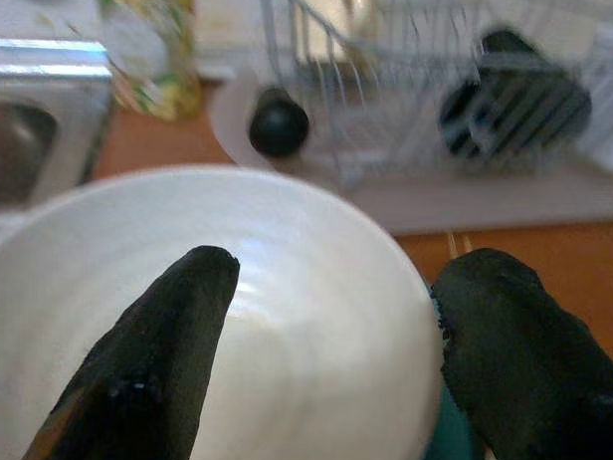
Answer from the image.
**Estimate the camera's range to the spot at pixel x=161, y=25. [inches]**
About 13.1 in

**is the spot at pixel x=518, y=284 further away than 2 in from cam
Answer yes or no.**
Yes

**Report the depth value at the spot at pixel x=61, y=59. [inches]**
About 16.8 in

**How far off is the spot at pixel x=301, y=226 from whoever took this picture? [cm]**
About 19.2 cm

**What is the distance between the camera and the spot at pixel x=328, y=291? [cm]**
About 18.2 cm

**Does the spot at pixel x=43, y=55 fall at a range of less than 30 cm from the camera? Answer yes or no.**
No

